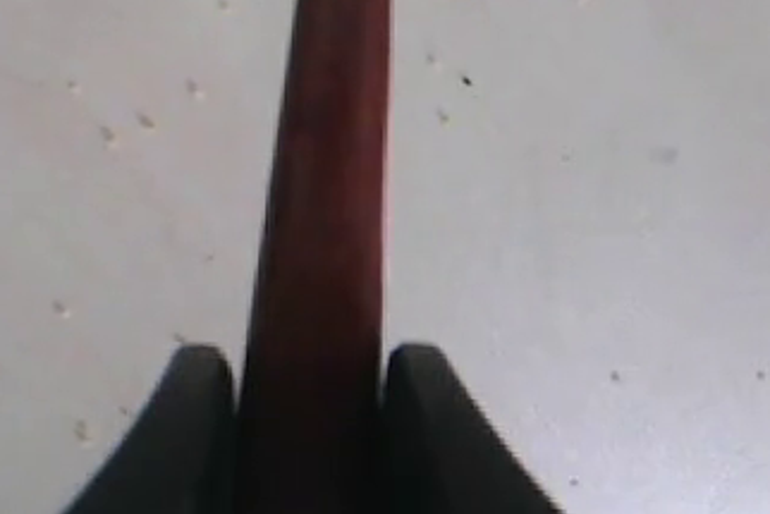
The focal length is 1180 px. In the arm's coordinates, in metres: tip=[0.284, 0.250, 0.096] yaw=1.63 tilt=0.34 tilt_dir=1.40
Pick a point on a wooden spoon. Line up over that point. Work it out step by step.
Wooden spoon: at (304, 474)
Going straight down, the gripper lands at: (308, 431)
Error right in the image ~ -0.005 m
Error up in the image ~ 0.006 m (measured in the arm's xy plane; from this camera angle, the point appears below the landing spot)
Image right, in the arm's axes = (cos(yaw), sin(yaw)) = (cos(1.63), sin(1.63)) = (-0.059, 0.998)
Image up, in the arm's axes = (-sin(yaw), cos(yaw)) = (-0.998, -0.059)
Move = error right * image right + error up * image up = -0.005 * (-0.059, 0.998) + 0.006 * (-0.998, -0.059) = (-0.006, -0.005) m
Target = tip + move = (0.284, 0.250) + (-0.006, -0.005) = (0.278, 0.245) m
Distance to move = sqrt((-0.006)**2 + (-0.005)**2) = 0.008 m
Lined up before moving (within 0.02 m)? 0.008 < 0.02, so yes
